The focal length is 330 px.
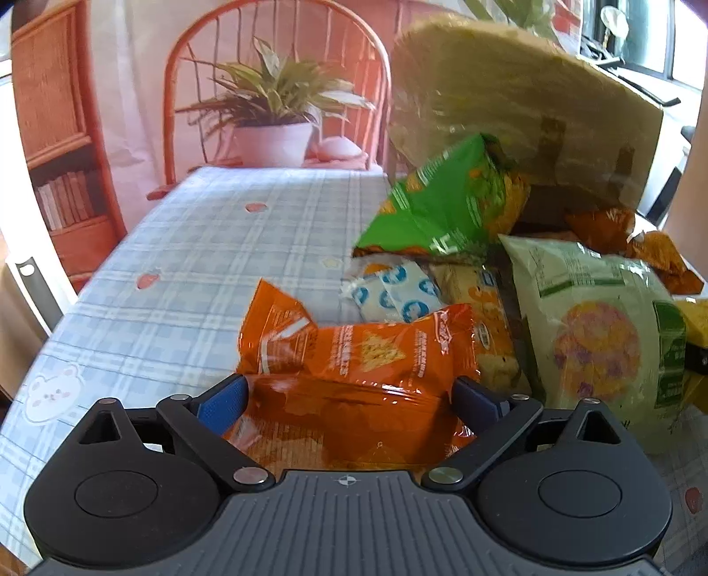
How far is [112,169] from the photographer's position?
18.02 inches

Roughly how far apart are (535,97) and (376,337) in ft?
0.811

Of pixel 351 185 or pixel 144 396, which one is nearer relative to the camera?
pixel 144 396

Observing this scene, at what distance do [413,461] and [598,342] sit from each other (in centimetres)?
10.9

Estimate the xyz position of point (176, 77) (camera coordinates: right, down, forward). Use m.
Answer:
(-0.280, -0.363, 0.401)

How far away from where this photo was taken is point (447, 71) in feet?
0.673

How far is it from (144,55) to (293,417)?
59.0cm

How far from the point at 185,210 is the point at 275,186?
125 mm

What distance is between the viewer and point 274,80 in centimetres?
45.6

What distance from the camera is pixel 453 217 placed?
0.203m

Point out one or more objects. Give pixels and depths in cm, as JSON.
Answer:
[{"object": "blue checked tablecloth", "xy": [199, 266], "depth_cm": 28.1}, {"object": "pale green bag", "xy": [593, 337], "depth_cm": 13.1}, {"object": "potted plant", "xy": [275, 111], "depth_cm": 49.1}, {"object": "orange chip bag", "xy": [354, 426], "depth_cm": 11.4}, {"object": "bright green bag", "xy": [443, 200], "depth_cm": 20.1}]

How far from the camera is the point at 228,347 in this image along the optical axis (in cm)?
21.3

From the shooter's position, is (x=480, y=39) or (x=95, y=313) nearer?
(x=480, y=39)

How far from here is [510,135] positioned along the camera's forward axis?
0.768 feet

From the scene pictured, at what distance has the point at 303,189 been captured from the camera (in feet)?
1.367

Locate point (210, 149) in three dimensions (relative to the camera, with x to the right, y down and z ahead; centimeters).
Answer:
(-24.1, -26.3, 50.8)

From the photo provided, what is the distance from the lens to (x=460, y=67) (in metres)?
0.201

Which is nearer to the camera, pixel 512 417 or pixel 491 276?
pixel 512 417
